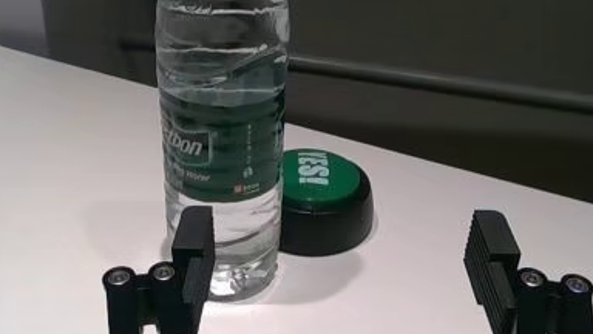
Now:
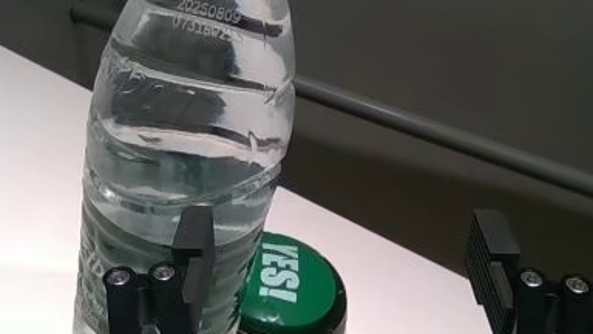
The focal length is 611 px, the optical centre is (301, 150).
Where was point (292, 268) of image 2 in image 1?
[323, 164]
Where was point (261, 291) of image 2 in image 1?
[300, 180]
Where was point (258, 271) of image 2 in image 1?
[296, 169]
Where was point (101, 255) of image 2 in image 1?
[177, 130]
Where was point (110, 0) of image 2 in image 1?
[150, 28]
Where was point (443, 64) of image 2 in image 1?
[451, 28]
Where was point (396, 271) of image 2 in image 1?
[415, 175]
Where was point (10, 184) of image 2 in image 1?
[100, 154]
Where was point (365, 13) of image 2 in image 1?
out of view
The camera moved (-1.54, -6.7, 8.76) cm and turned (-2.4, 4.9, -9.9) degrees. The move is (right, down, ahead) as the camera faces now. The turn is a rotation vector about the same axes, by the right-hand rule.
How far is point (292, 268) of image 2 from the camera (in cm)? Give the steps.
Match in image 1: (323, 164)
Lens distortion: small
Corrected for the turn = (323, 164) rotated by (2.4, -4.9, 9.9) degrees = (270, 138)
Disparity in y = 138 - 268 = -130 px
Pixels from centre = 138 - 150 = -12 px
Depth = (focal length * move down - pixels from centre * move ahead) / disparity = (611 * (-6.7) - (-12) * 8.76) / (-130) = (-4093.7 - (-105.12)) / (-130) = -3988.58 / (-130) = 30.7 cm
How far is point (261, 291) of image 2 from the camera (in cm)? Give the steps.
Match in image 1: (300, 180)
Lens distortion: small
Corrected for the turn = (300, 180) rotated by (2.4, -4.9, 9.9) degrees = (245, 149)
Disparity in y = 149 - 291 = -142 px
Pixels from centre = 149 - 150 = -1 px
Depth = (focal length * move down - pixels from centre * move ahead) / disparity = (611 * (-6.7) - (-1) * 8.76) / (-142) = (-4093.7 - (-8.76)) / (-142) = -4084.94 / (-142) = 28.8 cm
